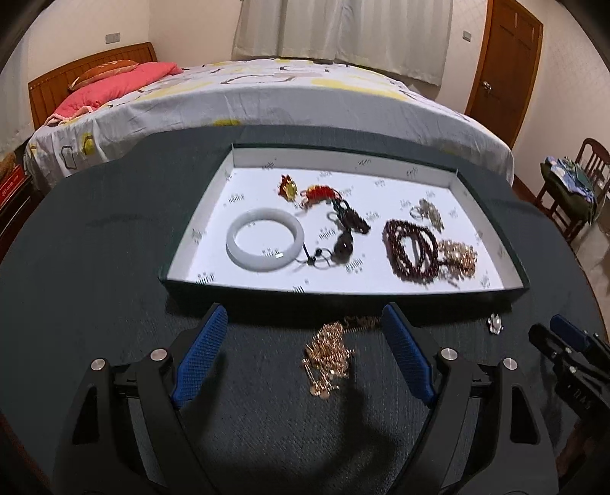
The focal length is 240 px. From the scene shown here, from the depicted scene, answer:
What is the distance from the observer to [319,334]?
0.15 m

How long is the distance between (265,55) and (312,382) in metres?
2.00

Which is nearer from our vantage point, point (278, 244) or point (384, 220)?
point (278, 244)

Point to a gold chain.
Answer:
(329, 356)

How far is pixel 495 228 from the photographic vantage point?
21.3 centimetres

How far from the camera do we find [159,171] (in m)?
0.29

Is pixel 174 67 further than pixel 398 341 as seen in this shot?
Yes

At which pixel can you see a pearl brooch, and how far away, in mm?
[495, 324], 156 mm

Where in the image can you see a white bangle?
(264, 239)

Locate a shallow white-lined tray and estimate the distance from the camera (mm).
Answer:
[492, 225], 219 mm

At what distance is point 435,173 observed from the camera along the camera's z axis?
0.964ft

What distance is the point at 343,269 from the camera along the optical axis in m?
0.20

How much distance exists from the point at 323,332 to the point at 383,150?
38.7 centimetres

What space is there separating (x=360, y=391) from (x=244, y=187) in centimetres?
23.9

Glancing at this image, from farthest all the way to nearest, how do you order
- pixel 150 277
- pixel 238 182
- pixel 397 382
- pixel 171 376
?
pixel 238 182 → pixel 150 277 → pixel 397 382 → pixel 171 376

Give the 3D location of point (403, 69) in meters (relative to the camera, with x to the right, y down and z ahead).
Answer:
(0.754, -1.364, 1.316)

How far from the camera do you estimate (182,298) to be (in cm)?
15.2

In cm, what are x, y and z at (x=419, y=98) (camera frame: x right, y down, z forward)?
(38.4, -50.1, 61.1)

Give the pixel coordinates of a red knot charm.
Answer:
(319, 193)

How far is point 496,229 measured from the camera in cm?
21.2

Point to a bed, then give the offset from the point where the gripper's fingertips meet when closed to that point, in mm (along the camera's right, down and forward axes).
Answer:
(266, 99), offset (-90, -376, 335)

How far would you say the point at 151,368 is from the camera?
0.199 ft

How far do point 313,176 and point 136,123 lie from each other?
58.8 centimetres
